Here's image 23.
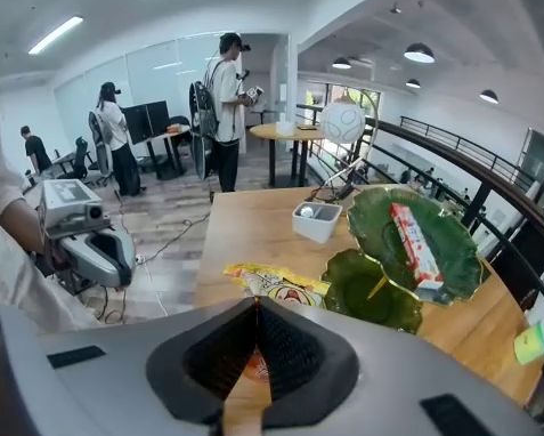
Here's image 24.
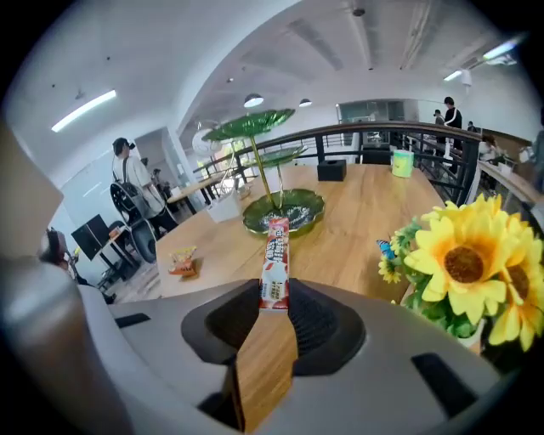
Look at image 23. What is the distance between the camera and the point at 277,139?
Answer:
1.60 m
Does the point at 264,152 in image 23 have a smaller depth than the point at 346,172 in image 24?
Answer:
no
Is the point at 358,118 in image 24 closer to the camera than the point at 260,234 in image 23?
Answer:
no
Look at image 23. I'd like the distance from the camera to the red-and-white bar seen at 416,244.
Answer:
0.15 m
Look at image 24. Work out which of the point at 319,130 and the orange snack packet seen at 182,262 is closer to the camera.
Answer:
the orange snack packet seen at 182,262
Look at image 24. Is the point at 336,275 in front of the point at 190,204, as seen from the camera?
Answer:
yes
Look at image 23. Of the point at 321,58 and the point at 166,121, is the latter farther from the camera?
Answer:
no
